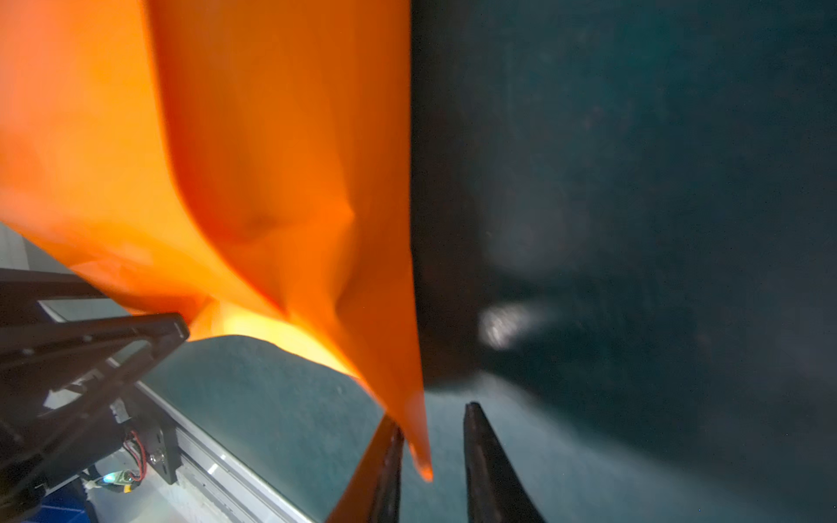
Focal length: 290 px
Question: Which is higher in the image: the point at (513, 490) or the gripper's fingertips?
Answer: the gripper's fingertips

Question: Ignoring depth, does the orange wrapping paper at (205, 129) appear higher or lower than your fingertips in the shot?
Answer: higher

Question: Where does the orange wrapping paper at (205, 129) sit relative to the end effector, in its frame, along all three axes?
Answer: left 0.043 meters, up 0.083 meters, back 0.002 meters

